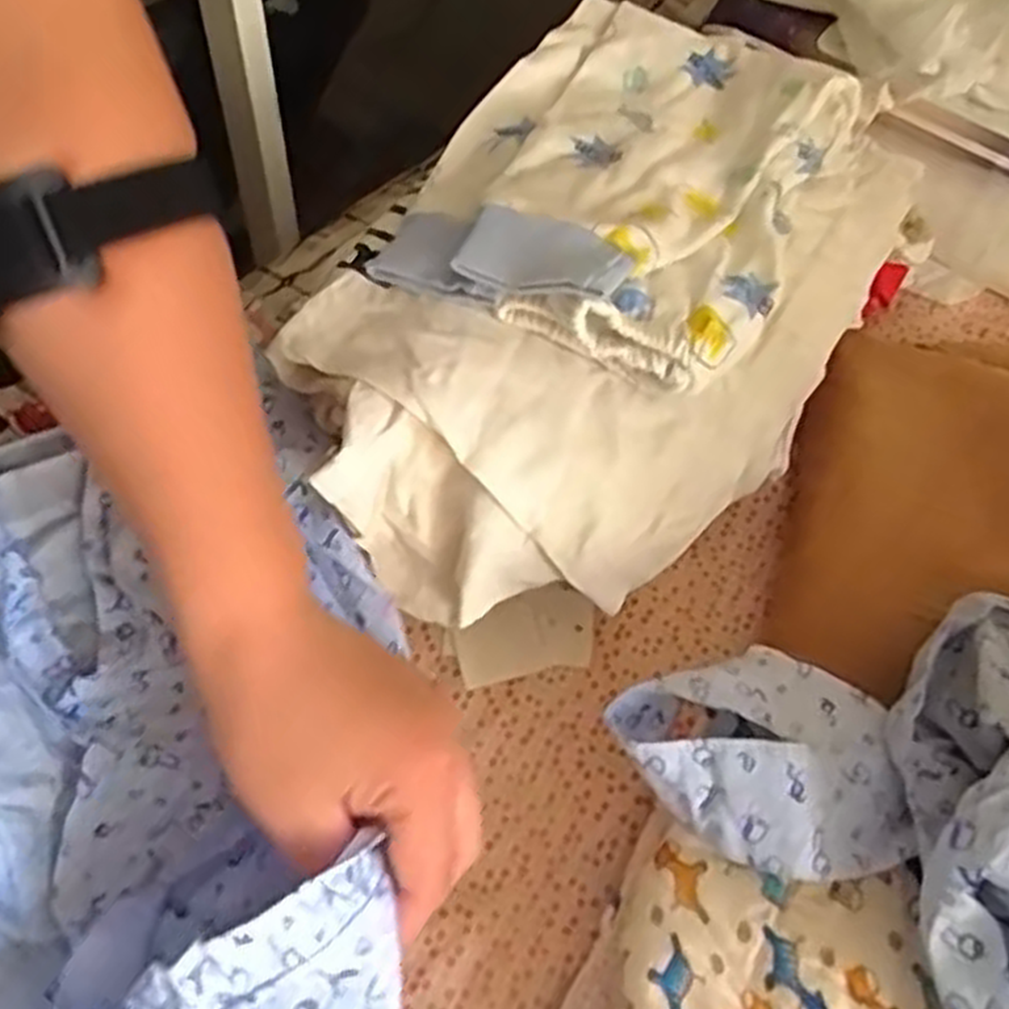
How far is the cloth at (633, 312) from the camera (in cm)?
46.2
